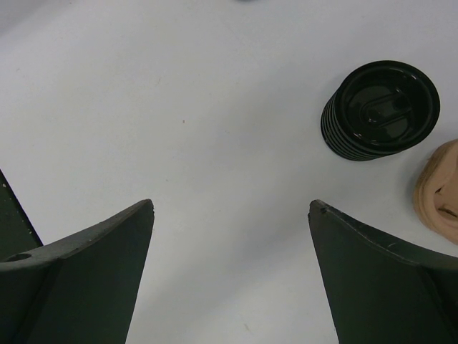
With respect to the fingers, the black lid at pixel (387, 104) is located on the right.
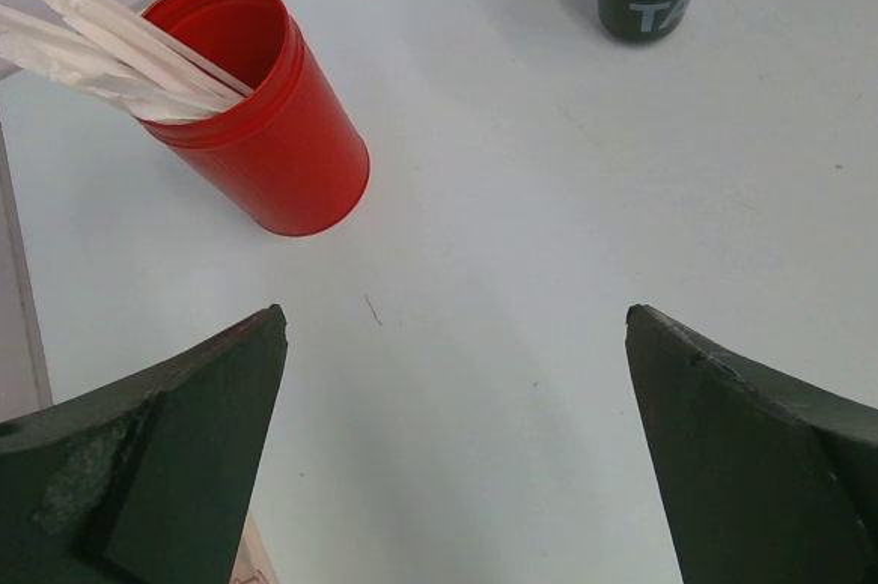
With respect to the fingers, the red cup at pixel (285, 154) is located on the left.
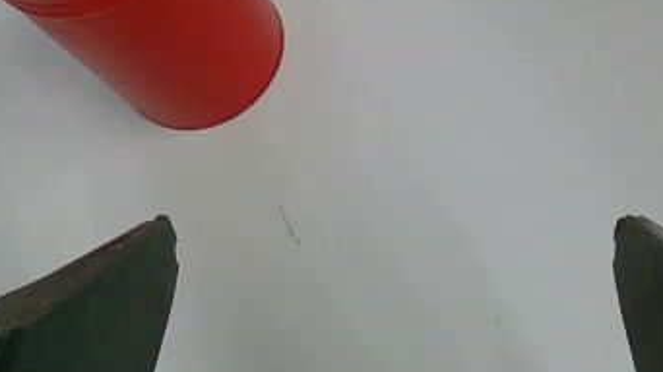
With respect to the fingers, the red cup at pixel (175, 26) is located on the left.
